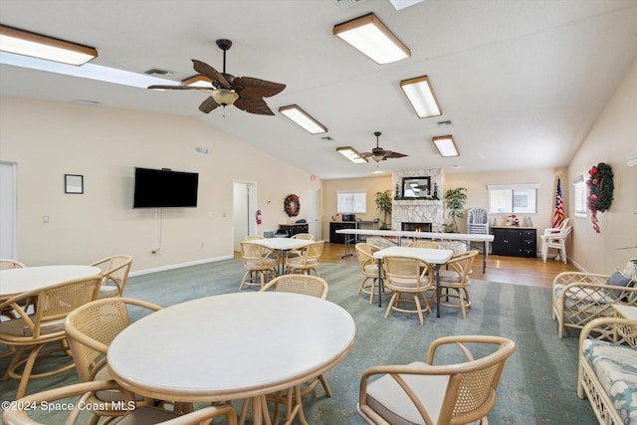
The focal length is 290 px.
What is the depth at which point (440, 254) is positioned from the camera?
3.83 metres

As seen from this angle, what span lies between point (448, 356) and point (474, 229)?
706 centimetres

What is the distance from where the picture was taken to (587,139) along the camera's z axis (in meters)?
5.58

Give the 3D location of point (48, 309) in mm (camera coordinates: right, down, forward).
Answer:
(-1974, 705, 2090)

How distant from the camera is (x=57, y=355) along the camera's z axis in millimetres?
2572

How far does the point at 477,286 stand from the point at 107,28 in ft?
19.8

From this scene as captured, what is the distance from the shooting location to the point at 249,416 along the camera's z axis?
72.3 inches

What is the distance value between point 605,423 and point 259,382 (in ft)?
6.18

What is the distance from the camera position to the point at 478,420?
1.19 metres

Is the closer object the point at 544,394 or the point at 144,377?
the point at 144,377

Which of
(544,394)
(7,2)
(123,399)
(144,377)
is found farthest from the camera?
(7,2)

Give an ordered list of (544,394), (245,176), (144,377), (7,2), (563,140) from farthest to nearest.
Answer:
(245,176)
(563,140)
(7,2)
(544,394)
(144,377)

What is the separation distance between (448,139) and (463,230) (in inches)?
152

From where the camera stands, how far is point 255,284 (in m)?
4.81

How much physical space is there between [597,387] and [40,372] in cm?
389

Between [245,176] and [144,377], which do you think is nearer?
[144,377]

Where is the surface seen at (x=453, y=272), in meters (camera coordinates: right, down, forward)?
(1.88, 0.83, 3.99)

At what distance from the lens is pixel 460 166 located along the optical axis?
8398 mm

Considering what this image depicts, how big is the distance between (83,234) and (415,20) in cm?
596

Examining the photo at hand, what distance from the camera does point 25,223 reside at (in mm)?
4379

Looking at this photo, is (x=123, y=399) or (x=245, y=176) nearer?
(x=123, y=399)

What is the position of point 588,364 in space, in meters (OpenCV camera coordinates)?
(1.71, 0.96, 1.81)

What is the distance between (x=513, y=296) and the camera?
14.0 feet
